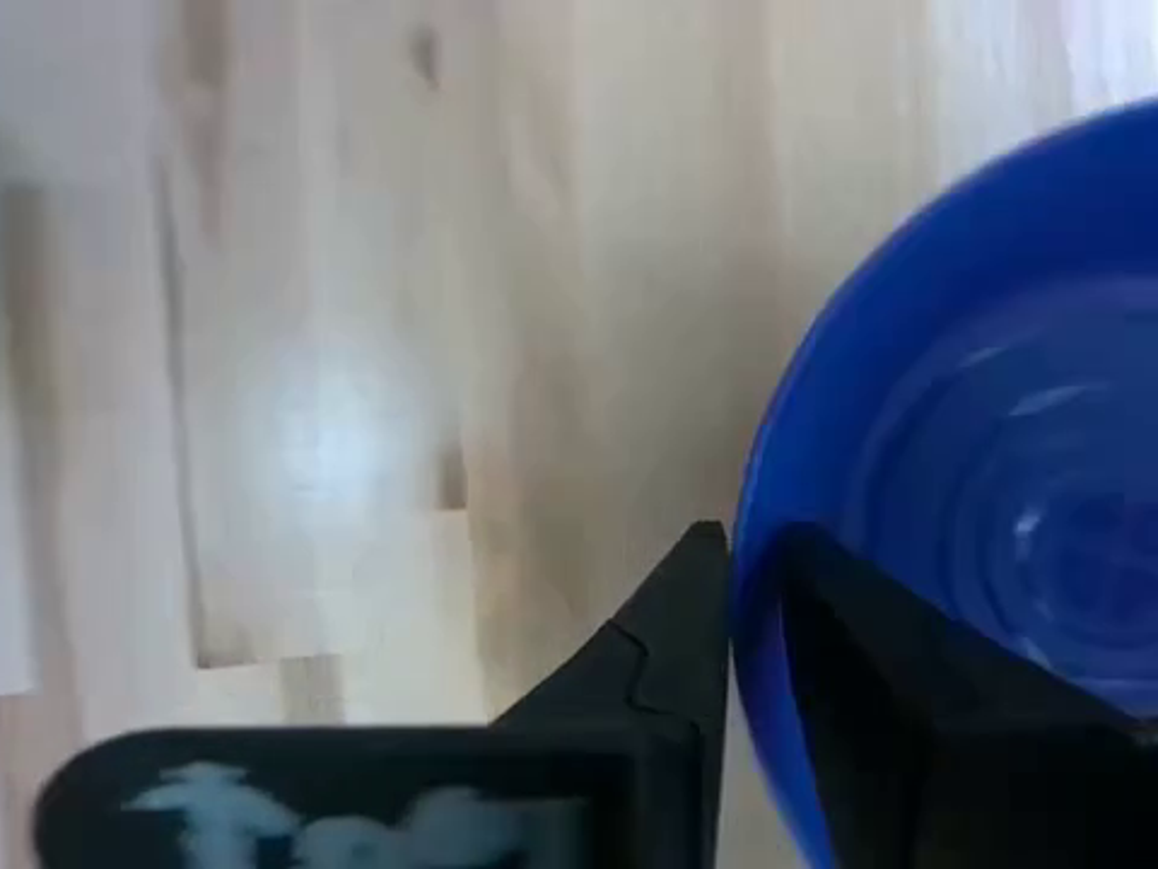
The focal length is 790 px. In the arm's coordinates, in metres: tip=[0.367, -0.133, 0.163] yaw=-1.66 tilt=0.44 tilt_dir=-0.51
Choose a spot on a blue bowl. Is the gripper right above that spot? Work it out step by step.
Blue bowl: pixel (1120, 418)
Where the gripper would land: (634, 509)
Gap right in the image ≈ 0.048 m
Gap up in the image ≈ 0.021 m
Image right, in the arm's axes = (cos(yaw), sin(yaw)) = (cos(-1.66), sin(-1.66)) = (-0.089, -0.996)
Image up, in the arm's axes = (-sin(yaw), cos(yaw)) = (0.996, -0.089)
Move = gap right × image right + gap up × image up = 0.048 × (-0.089, -0.996) + 0.021 × (0.996, -0.089) = (0.017, -0.050) m
Goal = tip + move = (0.367, -0.133) + (0.017, -0.050) = (0.384, -0.183) m
Length of the move = √(0.017² + (-0.050)²) = 0.053 m
Lined up (within 0.02 m)? 0.053 ≥ 0.02, so no
